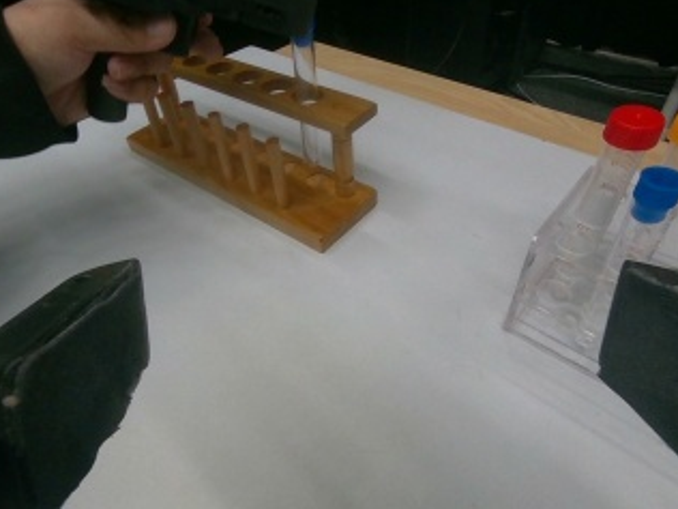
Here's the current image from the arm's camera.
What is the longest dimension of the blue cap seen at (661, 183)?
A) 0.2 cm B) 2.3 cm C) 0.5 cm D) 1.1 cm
B) 2.3 cm
